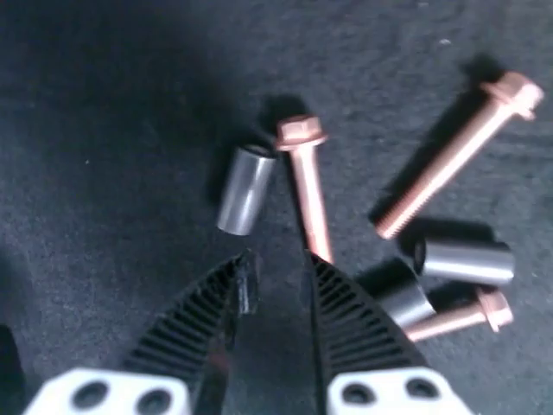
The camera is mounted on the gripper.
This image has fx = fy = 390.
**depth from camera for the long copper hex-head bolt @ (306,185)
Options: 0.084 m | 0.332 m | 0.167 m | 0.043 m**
0.167 m

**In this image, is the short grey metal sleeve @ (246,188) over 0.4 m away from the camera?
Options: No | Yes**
No

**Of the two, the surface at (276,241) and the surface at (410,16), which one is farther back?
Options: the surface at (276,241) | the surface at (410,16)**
the surface at (276,241)

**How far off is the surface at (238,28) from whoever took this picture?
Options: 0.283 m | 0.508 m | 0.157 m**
0.157 m

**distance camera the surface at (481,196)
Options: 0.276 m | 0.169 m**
0.169 m

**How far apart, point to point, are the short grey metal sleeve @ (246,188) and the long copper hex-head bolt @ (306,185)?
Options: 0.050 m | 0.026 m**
0.026 m

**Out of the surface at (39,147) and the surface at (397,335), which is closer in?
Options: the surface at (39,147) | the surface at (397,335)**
the surface at (397,335)

